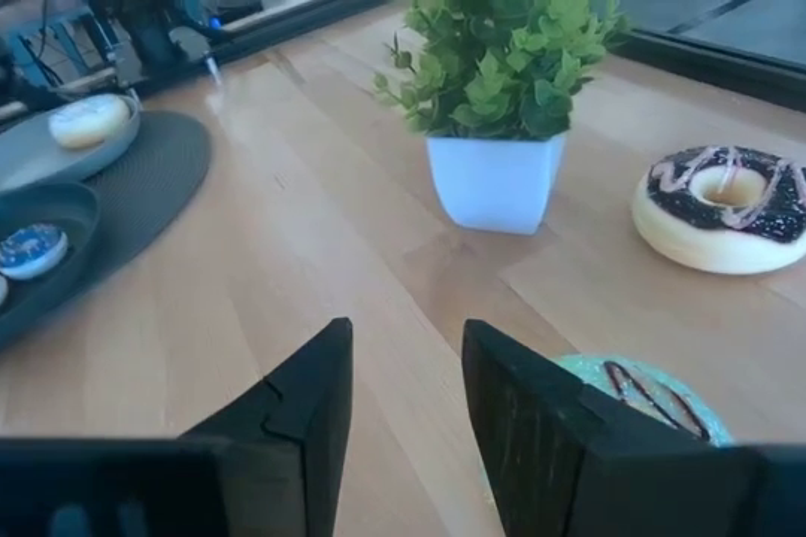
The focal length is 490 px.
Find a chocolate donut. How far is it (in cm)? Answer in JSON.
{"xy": [729, 202], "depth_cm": 24.2}
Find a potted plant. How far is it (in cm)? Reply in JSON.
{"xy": [500, 90], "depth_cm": 21.2}
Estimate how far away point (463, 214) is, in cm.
29.0
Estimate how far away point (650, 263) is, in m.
0.25
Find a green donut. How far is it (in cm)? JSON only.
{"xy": [651, 394], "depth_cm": 17.2}
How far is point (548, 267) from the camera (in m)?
0.26
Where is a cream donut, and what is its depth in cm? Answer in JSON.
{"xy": [88, 120], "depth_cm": 50.2}
